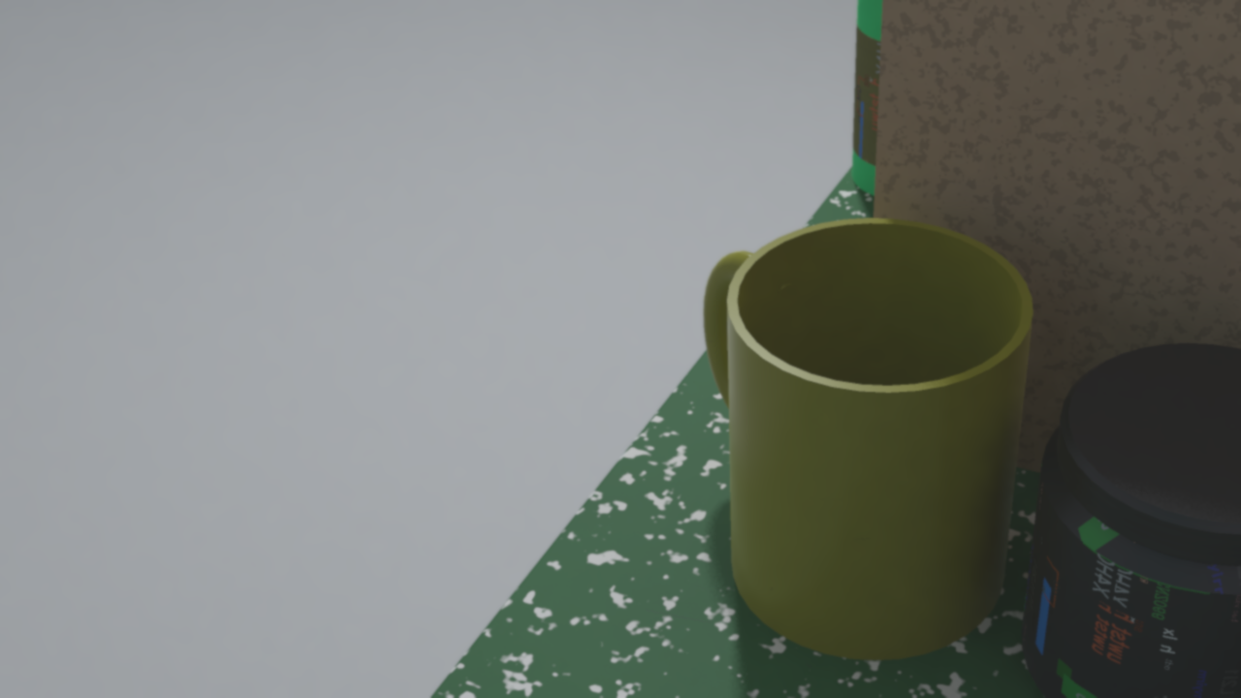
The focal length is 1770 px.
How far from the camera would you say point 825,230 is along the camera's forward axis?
0.558 metres

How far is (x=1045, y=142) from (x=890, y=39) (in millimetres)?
58

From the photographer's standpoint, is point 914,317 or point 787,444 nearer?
point 787,444

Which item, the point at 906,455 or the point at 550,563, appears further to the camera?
the point at 550,563

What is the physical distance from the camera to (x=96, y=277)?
6.808 ft

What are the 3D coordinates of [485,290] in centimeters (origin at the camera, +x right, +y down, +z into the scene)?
(-15.4, -6.7, 201.4)

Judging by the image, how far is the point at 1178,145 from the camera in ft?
1.729

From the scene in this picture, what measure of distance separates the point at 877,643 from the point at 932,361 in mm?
96

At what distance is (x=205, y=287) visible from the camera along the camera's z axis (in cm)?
204.7

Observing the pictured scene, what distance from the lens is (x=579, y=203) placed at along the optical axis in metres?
2.155

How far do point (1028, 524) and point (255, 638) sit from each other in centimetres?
111.2

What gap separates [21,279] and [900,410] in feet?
5.815

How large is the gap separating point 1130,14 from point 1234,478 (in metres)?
0.138

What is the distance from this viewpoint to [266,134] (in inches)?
91.82

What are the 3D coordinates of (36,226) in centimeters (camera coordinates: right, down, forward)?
(-71.8, -15.1, 217.5)

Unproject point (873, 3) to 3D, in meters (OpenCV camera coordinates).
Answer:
(0.103, -0.141, 0.721)

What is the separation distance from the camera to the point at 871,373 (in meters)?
0.593

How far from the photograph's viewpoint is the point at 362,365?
6.265ft

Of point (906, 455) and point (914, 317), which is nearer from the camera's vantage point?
point (906, 455)

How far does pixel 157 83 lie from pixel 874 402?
213.3 centimetres

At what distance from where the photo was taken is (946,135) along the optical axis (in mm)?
558
